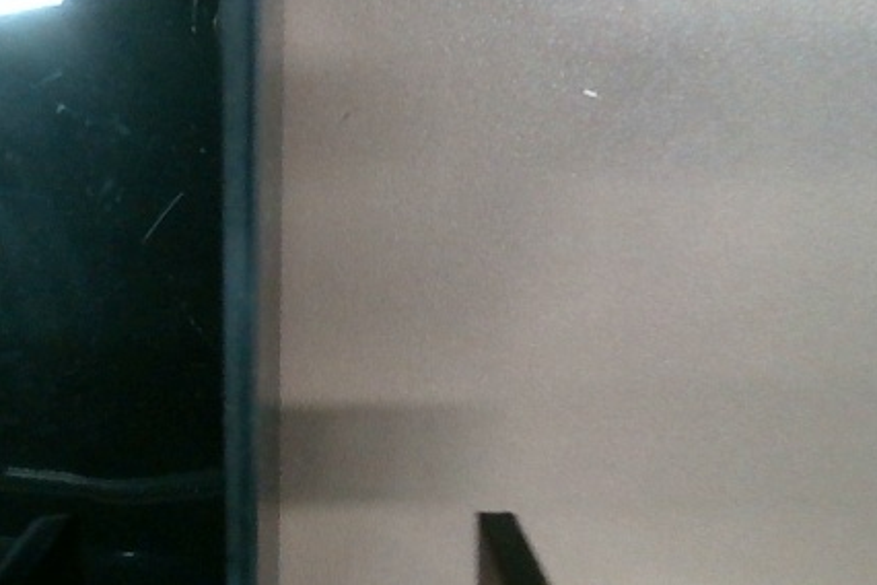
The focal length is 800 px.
How far must the fingertips go to be at the box located at x=241, y=163? Round it. Answer in a sentence.
It measures 10 centimeters.
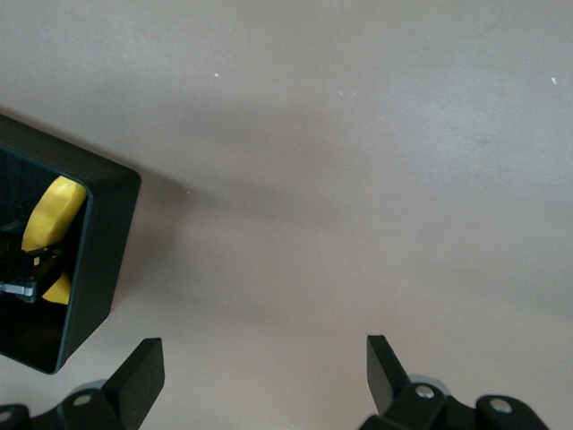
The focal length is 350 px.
How far must the fingertips go to be at the banana located at x=54, y=211? Round it. Answer in a sentence.
It measures 35 centimeters.
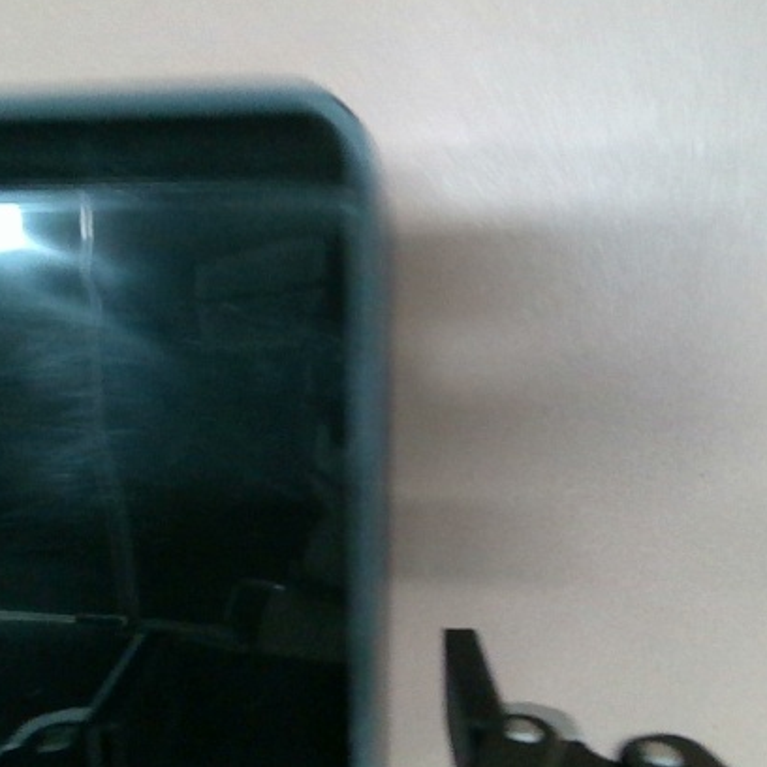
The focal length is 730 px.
How far must the fingertips go to be at the box located at x=363, y=412? Round it. Answer in a sentence.
It measures 8 centimeters.
